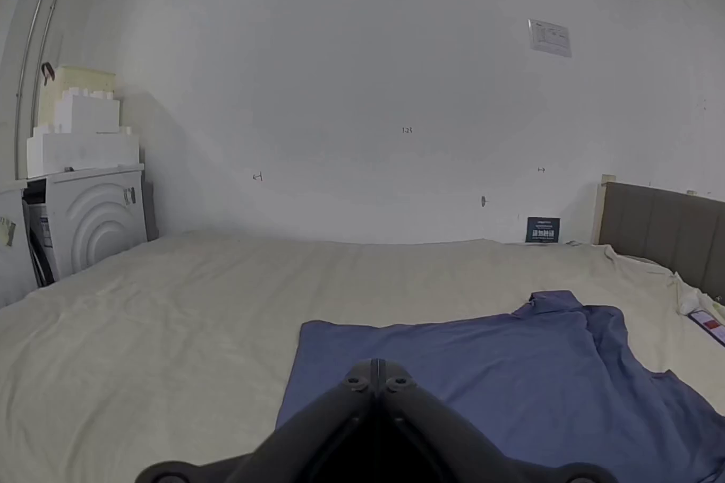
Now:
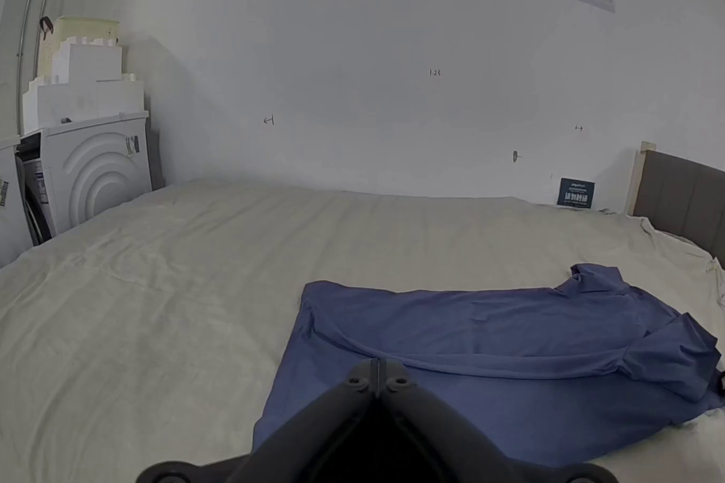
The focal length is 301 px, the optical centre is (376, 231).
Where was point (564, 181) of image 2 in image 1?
[531, 220]
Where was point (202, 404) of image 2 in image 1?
[225, 418]
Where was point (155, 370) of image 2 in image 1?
[182, 394]
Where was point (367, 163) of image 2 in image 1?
[348, 215]
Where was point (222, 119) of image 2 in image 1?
[213, 174]
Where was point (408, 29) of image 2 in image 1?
[381, 91]
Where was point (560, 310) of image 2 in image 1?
[518, 333]
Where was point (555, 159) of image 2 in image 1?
[519, 199]
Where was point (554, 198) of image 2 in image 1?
[522, 237]
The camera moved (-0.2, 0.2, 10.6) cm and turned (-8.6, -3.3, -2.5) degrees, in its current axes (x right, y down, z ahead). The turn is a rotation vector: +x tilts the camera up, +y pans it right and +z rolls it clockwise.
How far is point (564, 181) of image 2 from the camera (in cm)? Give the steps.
Same point in image 1: (531, 220)
Lens distortion: too large to triangulate
Depth by eye ≈ 107.3 cm
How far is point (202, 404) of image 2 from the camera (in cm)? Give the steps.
Same point in image 1: (225, 418)
Lens distortion: too large to triangulate
Depth by eye ≈ 25.2 cm
